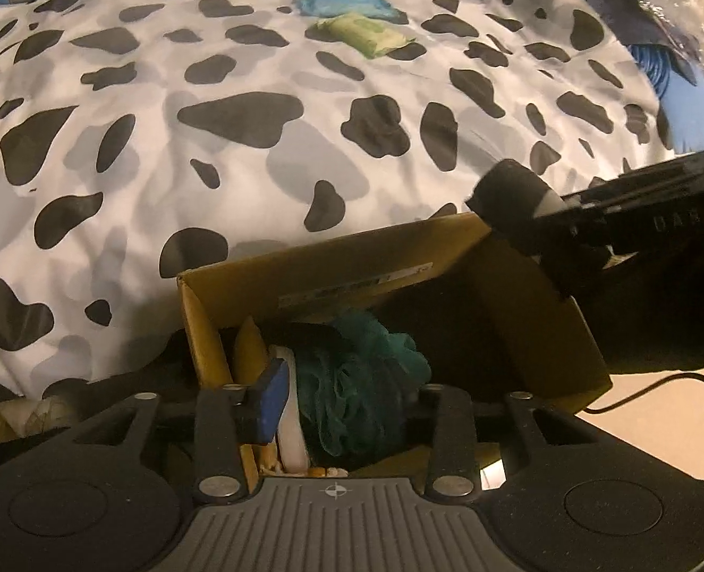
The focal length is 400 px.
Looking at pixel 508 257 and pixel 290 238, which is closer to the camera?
pixel 290 238

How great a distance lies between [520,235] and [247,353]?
0.194 metres

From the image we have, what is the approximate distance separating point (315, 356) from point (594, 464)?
236 mm

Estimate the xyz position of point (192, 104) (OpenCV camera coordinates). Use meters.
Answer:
(-0.136, -0.157, 0.296)

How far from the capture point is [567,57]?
1.581 feet

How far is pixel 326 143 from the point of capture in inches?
12.15

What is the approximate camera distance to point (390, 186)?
0.319 meters

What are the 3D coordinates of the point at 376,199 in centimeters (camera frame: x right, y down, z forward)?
(2.0, -7.0, 31.3)

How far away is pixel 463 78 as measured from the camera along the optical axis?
1.286 feet

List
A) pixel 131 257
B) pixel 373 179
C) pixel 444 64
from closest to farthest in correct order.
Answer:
pixel 131 257 → pixel 373 179 → pixel 444 64

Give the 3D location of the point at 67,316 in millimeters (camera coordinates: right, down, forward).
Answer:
(-209, 24, 237)

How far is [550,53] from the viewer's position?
491 mm

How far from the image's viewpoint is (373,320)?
302 millimetres

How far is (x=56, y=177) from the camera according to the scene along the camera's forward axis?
0.762 feet

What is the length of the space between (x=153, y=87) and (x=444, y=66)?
311mm

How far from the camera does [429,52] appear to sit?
0.400 meters

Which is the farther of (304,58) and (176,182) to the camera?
(304,58)

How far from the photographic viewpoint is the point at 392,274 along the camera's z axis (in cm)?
31.0

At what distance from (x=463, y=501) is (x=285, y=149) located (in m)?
0.286

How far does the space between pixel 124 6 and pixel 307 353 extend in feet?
1.620

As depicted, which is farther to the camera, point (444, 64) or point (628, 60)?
point (628, 60)

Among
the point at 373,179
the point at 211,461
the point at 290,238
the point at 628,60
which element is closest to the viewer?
the point at 211,461

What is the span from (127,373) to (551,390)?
0.354m
